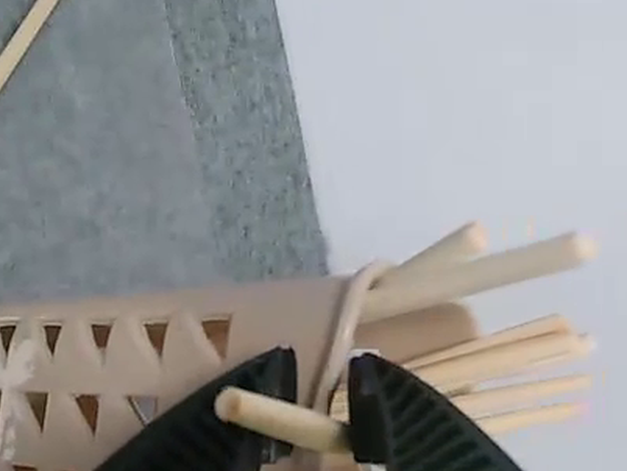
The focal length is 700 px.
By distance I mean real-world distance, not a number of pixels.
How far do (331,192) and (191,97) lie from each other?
0.385ft

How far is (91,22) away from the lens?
0.290 meters

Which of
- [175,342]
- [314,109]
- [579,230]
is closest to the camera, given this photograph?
[175,342]

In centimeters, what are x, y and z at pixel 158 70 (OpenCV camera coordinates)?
(-6.9, -7.3, 32.1)

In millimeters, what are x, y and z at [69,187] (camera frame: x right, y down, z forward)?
(-93, -18, 277)

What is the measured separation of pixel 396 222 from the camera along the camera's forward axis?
1.352 ft

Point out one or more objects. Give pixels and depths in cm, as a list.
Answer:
- beige basket [58,398]: 15.2 cm
- single chopstick [262,412]: 10.9 cm

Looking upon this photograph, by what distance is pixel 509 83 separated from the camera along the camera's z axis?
358mm

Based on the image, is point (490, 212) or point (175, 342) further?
point (490, 212)

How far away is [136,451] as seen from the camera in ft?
0.327

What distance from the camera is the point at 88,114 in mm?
286

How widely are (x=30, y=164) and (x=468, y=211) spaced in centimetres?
22.7

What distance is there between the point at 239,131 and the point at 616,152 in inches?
7.57

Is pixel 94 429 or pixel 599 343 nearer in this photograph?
pixel 94 429

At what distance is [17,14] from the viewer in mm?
262

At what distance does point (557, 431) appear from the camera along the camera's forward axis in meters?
0.404

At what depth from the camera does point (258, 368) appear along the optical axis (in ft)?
0.395

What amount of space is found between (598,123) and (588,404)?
0.525ft
